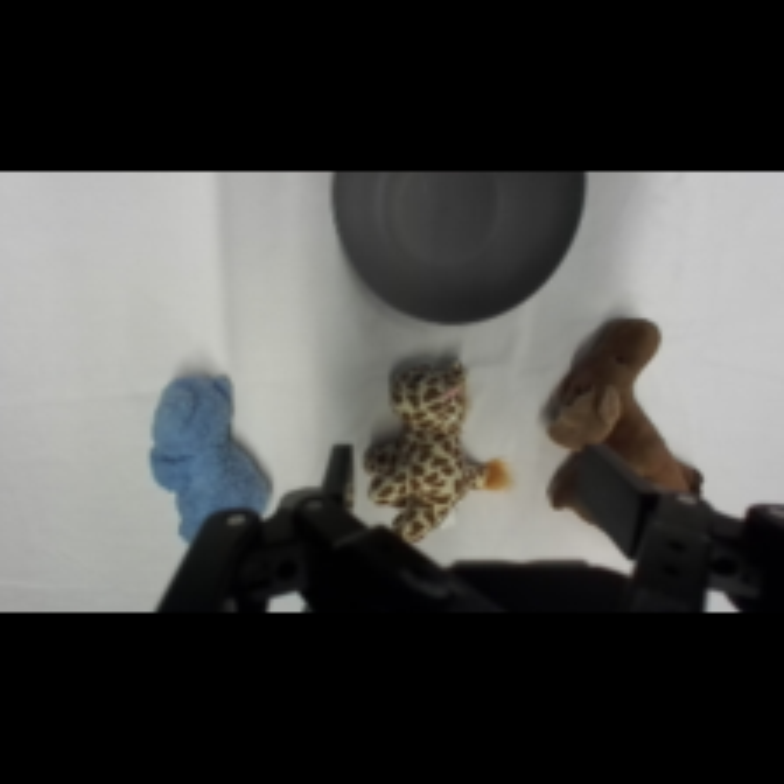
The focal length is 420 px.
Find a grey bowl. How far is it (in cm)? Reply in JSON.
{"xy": [460, 243], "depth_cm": 35.3}
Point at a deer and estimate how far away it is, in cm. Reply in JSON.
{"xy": [614, 411], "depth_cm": 34.1}
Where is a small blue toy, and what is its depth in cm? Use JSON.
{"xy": [201, 453], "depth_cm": 36.3}
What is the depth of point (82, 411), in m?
0.400
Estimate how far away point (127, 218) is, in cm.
35.1
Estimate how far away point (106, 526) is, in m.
0.437
